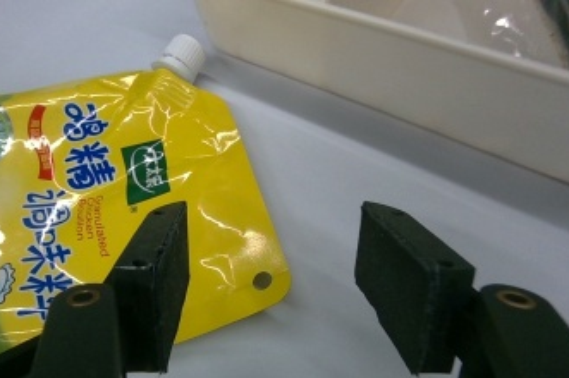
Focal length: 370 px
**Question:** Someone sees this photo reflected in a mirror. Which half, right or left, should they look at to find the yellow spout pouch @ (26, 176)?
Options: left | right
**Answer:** right

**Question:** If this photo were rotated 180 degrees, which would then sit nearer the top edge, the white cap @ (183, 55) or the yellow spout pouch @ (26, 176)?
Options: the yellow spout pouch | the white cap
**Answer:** the yellow spout pouch

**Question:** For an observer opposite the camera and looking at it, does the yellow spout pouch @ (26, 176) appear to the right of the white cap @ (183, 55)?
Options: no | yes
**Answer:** yes

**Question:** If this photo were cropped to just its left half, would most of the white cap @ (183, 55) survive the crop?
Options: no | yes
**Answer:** yes

